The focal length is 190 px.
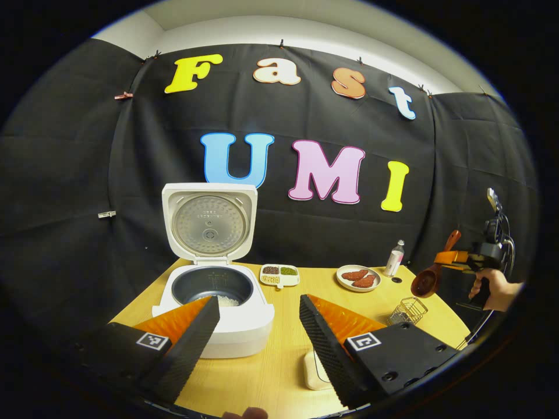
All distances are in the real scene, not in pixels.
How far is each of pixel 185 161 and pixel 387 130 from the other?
1018 mm

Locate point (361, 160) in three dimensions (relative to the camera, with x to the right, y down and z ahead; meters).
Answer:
(0.396, -0.261, 0.804)

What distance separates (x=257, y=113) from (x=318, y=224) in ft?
2.125

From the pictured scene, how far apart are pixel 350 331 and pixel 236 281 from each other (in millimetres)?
457

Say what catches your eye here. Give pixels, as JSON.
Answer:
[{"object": "wire chopstick holder", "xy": [407, 309]}]

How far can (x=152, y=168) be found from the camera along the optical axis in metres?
0.711

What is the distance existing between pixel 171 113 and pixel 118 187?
494mm

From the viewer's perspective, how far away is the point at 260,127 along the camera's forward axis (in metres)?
0.759

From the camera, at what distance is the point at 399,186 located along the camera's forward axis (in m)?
0.848

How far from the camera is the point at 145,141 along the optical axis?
0.671 meters

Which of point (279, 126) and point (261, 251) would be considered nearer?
point (279, 126)

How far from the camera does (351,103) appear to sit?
2.448 feet

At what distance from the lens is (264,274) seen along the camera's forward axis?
2.344 feet

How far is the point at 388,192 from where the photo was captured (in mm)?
842

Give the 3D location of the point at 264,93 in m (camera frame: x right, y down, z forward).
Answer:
(-0.049, -0.621, 0.721)

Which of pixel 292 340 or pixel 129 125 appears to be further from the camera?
pixel 129 125

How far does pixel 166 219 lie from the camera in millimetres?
401

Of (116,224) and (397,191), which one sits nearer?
(116,224)
